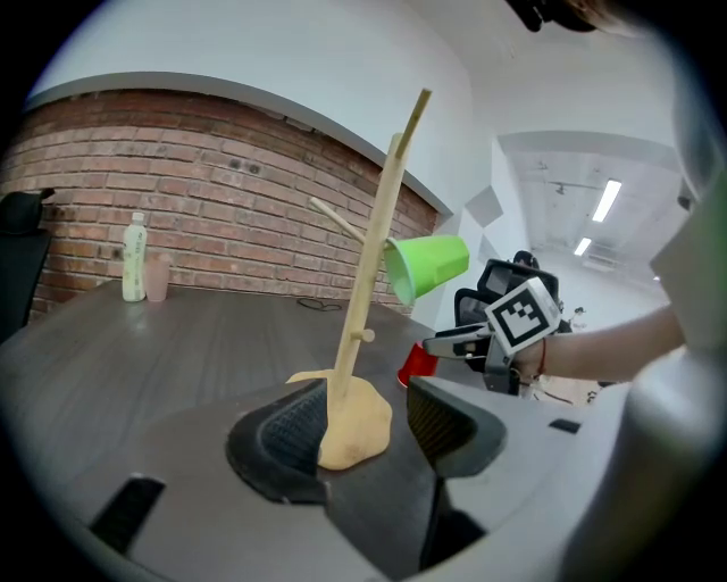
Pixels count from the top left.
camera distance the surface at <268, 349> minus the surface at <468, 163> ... -590 mm
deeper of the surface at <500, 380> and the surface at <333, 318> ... The surface at <333, 318>
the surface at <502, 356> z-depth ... 168 mm
